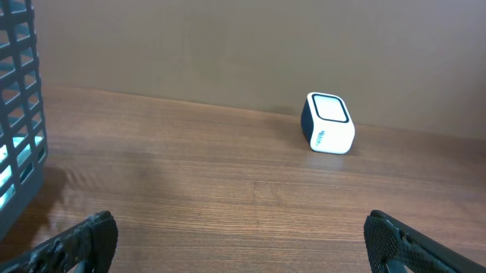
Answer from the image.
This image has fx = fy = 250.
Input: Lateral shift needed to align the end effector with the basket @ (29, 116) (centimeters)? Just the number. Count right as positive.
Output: -22.0
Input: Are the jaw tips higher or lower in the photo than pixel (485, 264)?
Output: higher
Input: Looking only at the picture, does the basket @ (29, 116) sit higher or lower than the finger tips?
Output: higher
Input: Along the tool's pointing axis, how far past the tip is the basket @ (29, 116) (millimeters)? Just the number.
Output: 163
